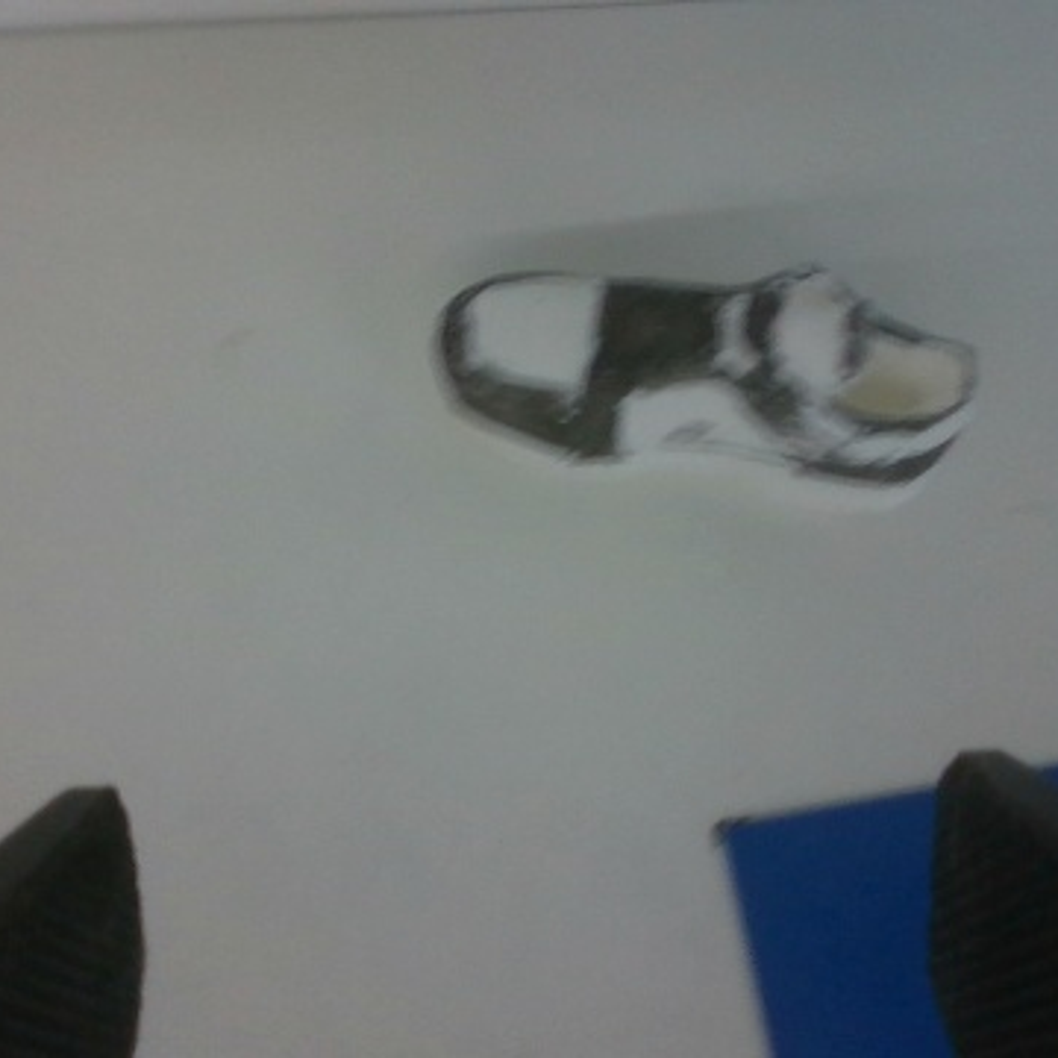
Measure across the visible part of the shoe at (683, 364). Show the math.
Real size ≈ 16.7 cm
Edge pixels: (435, 343), (974, 389)
Size in the image = √((974 - 435)² + (389 - 343)²) = 541 px
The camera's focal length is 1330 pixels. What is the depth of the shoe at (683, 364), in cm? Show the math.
Distance = focal length × real size / size in the image = 1330 × 16.7 / 541 = 41.1 cm
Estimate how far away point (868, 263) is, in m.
0.48
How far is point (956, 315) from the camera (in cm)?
47.8
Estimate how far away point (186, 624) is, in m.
0.39
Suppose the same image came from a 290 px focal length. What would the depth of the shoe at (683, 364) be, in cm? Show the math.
Distance = focal length × real size / size in the image = 290 × 16.7 / 541 = 9.0 cm
